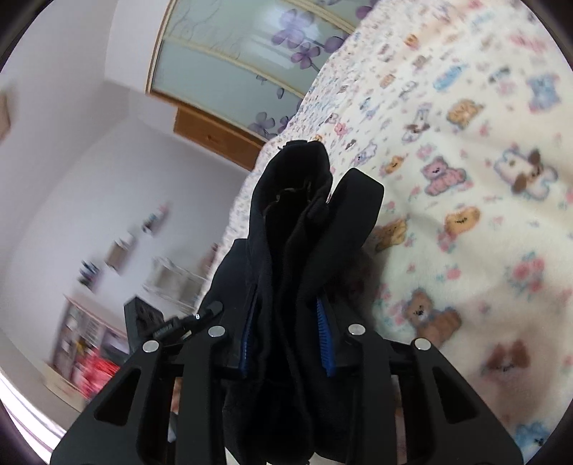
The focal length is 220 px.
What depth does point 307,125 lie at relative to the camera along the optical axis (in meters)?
0.78

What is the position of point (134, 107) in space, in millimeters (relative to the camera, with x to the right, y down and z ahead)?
(-2647, -2184, 2702)

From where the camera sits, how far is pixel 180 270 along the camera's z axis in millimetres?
2201

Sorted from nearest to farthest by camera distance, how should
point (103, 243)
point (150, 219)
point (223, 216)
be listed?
1. point (103, 243)
2. point (150, 219)
3. point (223, 216)

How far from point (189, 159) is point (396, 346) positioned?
3.68 meters

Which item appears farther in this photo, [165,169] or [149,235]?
[165,169]

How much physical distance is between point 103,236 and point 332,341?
2.97 m

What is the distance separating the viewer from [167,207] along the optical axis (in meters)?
2.66

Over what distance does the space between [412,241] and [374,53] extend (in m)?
0.54

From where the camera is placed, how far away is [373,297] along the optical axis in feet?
0.45

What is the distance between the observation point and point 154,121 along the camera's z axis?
2.94 m

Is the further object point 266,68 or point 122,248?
point 122,248

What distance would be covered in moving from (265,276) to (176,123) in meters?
3.81

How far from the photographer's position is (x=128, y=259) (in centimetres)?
211.0

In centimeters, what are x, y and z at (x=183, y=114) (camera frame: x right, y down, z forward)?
(-157.8, -180.7, 277.7)

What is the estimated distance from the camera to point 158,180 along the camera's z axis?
2.73 metres

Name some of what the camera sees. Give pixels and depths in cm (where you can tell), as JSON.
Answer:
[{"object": "pants", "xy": [308, 215], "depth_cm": 12.4}, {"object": "blanket", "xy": [483, 179]}, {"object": "wooden door", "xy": [215, 136], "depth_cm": 309.1}]

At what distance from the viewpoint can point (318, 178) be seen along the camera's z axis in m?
0.13
